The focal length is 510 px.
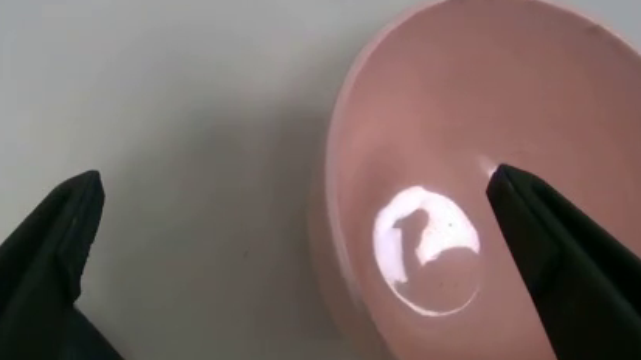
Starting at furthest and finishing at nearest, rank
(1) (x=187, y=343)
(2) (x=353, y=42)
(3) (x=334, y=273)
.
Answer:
(2) (x=353, y=42) → (1) (x=187, y=343) → (3) (x=334, y=273)

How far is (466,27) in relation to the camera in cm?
19.8

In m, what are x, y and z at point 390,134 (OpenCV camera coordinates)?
(0.028, -0.019, 0.220)

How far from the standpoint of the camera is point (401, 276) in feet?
0.720

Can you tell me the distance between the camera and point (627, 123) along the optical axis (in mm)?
204

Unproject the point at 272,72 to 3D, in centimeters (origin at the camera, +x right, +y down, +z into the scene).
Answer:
(-2.4, -5.1, 24.4)

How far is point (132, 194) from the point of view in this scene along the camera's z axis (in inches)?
7.94

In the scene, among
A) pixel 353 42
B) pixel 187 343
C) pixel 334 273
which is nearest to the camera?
pixel 334 273

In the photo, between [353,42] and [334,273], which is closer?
[334,273]

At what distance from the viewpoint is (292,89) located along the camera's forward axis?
0.802ft

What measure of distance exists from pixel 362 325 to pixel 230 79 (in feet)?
0.456

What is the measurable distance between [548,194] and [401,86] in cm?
10.0

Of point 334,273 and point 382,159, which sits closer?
point 334,273

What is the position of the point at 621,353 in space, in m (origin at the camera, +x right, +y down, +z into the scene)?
(0.049, 0.028, 0.087)

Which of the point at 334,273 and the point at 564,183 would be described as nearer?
the point at 334,273

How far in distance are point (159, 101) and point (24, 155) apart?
60mm

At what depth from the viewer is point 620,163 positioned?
0.680ft

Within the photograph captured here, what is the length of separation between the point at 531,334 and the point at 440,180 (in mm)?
74

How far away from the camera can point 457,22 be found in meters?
0.196

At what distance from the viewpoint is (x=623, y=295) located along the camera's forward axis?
0.095 meters

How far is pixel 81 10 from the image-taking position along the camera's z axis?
222 mm

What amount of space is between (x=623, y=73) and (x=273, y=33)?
0.146 metres

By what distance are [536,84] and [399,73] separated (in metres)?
0.055
